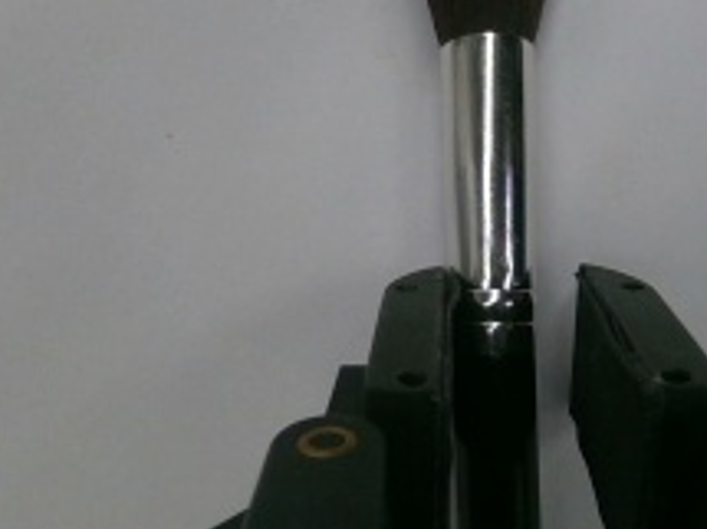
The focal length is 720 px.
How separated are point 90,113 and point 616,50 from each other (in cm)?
8.5

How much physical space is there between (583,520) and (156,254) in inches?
3.08

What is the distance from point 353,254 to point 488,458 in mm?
41

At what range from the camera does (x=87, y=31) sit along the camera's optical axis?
0.404 ft

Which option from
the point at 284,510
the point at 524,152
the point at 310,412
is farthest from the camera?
the point at 310,412

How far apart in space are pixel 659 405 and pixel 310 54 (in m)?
0.079

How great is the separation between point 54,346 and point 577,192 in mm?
86

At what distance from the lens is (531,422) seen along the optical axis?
8.7 centimetres

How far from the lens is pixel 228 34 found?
0.120 m

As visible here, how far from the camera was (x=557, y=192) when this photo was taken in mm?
109

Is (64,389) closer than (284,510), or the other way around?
(284,510)

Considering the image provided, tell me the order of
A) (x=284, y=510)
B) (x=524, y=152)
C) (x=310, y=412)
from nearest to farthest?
(x=284, y=510) → (x=524, y=152) → (x=310, y=412)

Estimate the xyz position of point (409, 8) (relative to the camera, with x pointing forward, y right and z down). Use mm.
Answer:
(116, 9, -41)

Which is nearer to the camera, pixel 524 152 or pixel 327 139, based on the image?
pixel 524 152

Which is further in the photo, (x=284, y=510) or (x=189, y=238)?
(x=189, y=238)

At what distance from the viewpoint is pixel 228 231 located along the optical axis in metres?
0.116

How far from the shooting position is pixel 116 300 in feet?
0.387

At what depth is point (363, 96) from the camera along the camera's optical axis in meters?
0.115

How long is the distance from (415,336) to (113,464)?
63 millimetres

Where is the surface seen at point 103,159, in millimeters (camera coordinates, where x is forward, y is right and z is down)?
(121, -39, -17)

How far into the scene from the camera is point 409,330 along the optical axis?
0.079m

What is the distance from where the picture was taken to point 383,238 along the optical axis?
113 mm

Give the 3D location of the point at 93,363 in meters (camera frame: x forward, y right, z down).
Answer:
(0.117, -0.040, 0.016)
